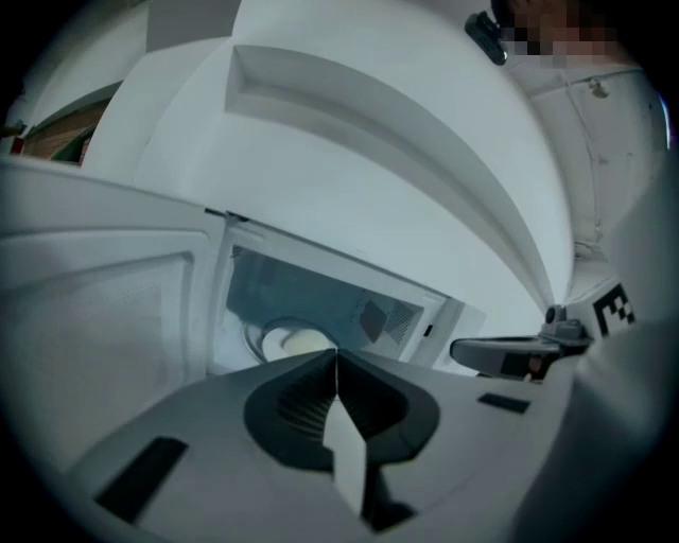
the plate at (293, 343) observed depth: 264 mm
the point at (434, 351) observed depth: 225 mm
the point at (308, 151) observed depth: 400 mm
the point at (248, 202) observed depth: 396 mm
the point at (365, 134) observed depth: 420 mm
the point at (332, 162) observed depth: 421 mm
